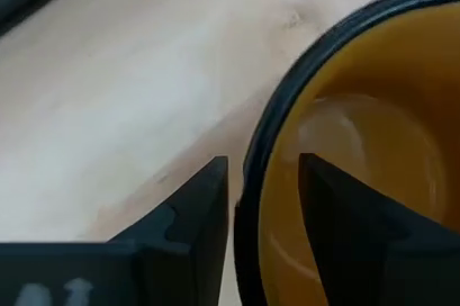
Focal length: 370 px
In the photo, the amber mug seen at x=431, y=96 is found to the right of the gripper.
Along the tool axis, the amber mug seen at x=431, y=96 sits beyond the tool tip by 3 centimeters.
